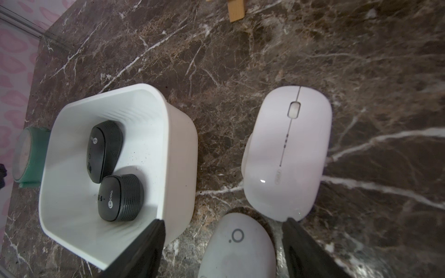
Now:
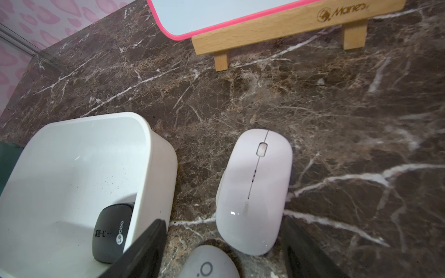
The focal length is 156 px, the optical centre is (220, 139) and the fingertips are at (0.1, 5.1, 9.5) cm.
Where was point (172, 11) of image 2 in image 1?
out of view
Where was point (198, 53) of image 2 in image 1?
[207, 2]
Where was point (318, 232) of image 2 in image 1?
[361, 198]
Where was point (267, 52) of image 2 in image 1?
out of view
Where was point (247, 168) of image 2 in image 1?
[278, 133]
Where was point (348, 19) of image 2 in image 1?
out of view
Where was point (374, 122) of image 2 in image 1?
out of view
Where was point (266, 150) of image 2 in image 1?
[299, 110]
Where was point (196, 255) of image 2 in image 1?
[226, 222]
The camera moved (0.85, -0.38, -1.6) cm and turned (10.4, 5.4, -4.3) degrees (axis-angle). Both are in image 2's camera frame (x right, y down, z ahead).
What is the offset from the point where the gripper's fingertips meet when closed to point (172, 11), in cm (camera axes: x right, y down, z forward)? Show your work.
Match in image 1: out of view, so can't triangulate
Depth by eye ≈ 18.7 cm
Right of the camera ≈ -5.8 cm
Down from the camera ≈ -14.3 cm
Offset = (right, down, depth) - fingertips = (-5.8, -14.3, 18.7) - (0.1, 5.1, 9.5) = (-5.9, -19.4, 9.2) cm
Between the fingers? no
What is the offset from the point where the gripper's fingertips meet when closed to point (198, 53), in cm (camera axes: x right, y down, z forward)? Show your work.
Match in image 1: (207, 2)
Lens distortion: small
Corrected for the turn = (207, 2) rotated by (-10.4, -5.4, 4.3) degrees = (203, 44)
Disparity in y = 44 - 53 = -9 px, too small to triangulate
Depth by eye ≈ 19.4 cm
Right of the camera ≈ -2.7 cm
Down from the camera ≈ -10.0 cm
Offset = (right, down, depth) - fingertips = (-2.7, -10.0, 19.4) - (0.1, 5.1, 9.5) = (-2.8, -15.1, 9.9) cm
Between the fingers? no
